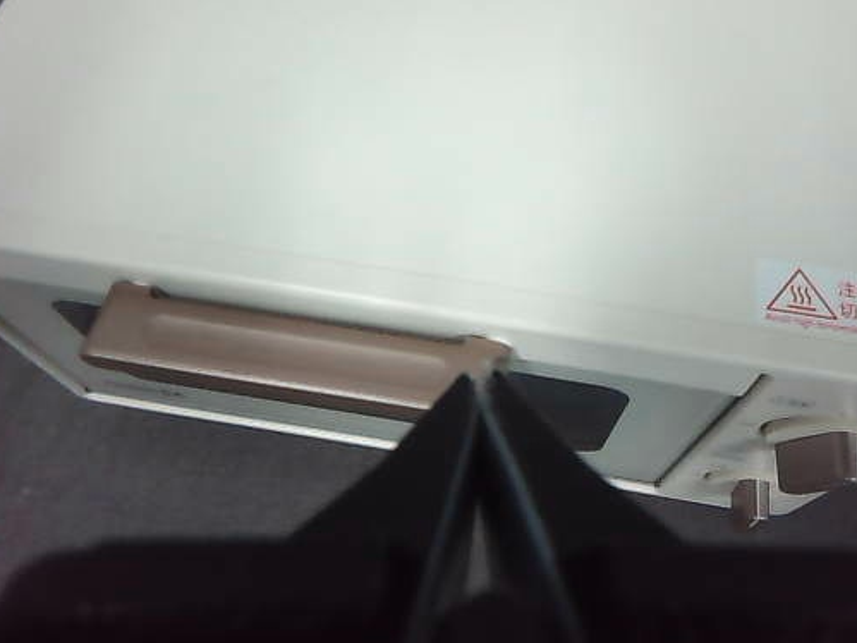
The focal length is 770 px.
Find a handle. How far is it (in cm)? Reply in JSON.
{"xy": [153, 337], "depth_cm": 24.7}
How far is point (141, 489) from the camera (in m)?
0.404
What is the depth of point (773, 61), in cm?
29.7
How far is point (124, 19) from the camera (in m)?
0.295
